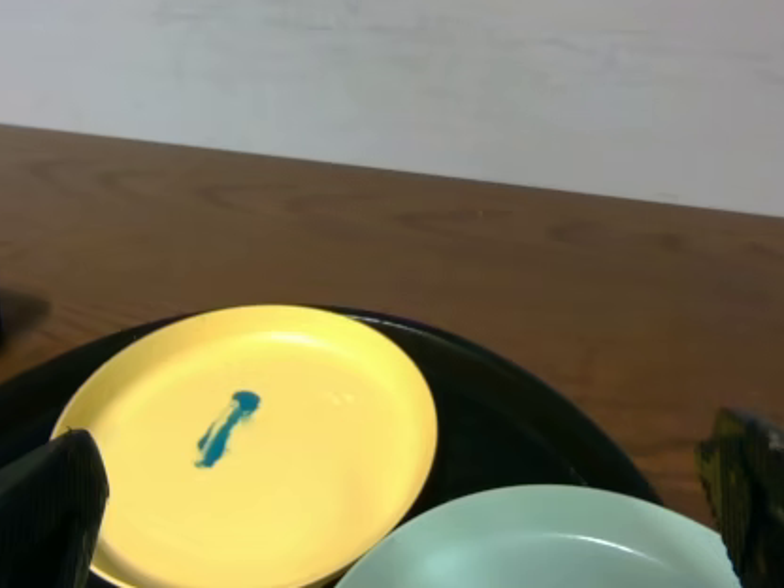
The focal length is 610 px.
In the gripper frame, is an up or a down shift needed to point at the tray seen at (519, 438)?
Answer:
Down
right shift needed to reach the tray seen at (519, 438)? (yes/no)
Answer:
Yes
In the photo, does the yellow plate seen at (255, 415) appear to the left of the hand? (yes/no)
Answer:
Yes
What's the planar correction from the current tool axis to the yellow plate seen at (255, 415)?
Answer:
Left: 7.2 cm and down: 14.9 cm
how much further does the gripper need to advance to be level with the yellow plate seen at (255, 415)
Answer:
19.0 cm
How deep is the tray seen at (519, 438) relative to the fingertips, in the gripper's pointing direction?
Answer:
17.9 cm
